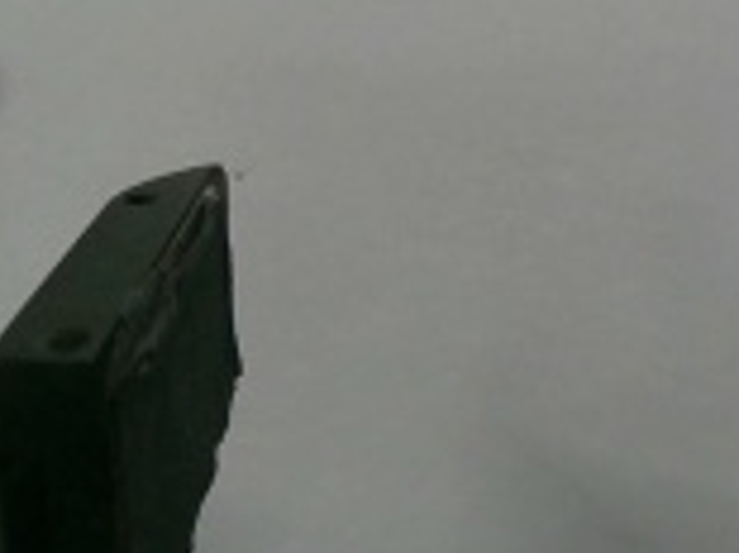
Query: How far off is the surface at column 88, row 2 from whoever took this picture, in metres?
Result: Roughly 0.19 m.
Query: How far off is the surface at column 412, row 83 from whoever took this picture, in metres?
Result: Roughly 0.17 m.
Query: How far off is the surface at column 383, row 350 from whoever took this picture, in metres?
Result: Roughly 0.15 m.
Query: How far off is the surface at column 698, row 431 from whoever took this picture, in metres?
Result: Roughly 0.14 m.
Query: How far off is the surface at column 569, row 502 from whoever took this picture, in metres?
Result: Roughly 0.14 m.
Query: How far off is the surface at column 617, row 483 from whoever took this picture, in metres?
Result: Roughly 0.14 m.
